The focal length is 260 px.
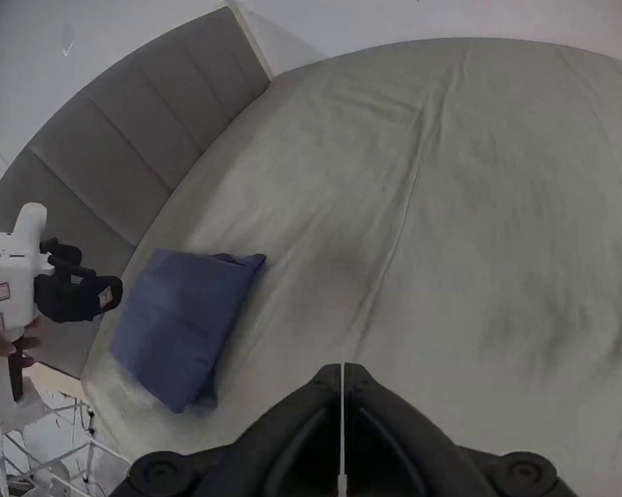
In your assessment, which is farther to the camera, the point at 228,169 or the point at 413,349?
the point at 228,169

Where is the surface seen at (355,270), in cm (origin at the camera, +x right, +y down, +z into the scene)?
(4.2, 2.1, 24.6)

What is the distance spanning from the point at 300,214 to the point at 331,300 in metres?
0.13

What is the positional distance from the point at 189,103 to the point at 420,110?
0.59 m

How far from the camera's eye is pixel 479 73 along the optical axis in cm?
37.8

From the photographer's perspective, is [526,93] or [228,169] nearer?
[526,93]

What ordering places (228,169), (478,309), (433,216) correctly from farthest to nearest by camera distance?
(228,169) → (433,216) → (478,309)

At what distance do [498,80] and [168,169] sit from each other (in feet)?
2.48

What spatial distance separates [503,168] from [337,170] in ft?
0.70

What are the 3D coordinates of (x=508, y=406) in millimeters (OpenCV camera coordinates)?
(136, 112, 124)

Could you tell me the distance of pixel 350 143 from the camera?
0.38 metres

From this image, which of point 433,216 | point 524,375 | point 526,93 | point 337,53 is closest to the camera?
point 524,375

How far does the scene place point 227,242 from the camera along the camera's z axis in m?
0.36

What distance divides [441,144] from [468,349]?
0.26 m

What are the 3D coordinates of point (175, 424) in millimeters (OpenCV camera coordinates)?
(-163, 198, 232)

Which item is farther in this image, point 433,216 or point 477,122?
point 477,122

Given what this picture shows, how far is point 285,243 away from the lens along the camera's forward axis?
308mm

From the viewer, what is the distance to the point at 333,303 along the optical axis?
23.7cm

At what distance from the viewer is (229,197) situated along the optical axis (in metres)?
0.43

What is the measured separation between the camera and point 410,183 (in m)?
0.28

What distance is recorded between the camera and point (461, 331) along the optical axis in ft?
0.56

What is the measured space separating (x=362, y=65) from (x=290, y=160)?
17.16 inches

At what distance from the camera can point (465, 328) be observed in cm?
17.2
